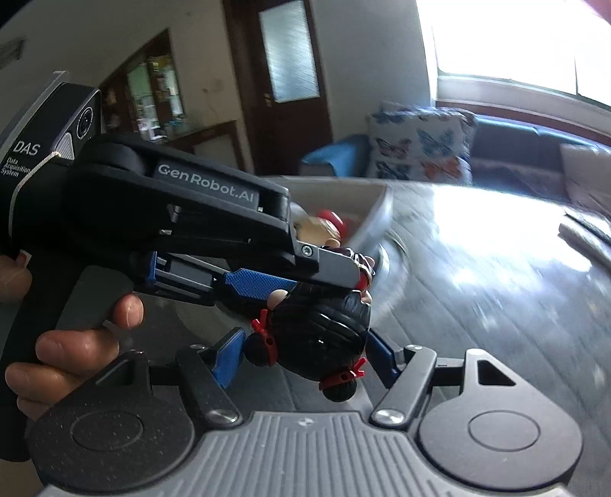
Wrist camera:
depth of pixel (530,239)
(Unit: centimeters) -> Maybe 33.9 centimeters.
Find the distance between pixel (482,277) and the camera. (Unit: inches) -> The depth is 11.7 inches.
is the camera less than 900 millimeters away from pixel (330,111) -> no
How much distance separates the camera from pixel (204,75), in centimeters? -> The camera is 218.5 centimeters from pixel (204,75).
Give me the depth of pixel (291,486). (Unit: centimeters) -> It's 3.7 centimeters away.
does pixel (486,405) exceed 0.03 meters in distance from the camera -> yes
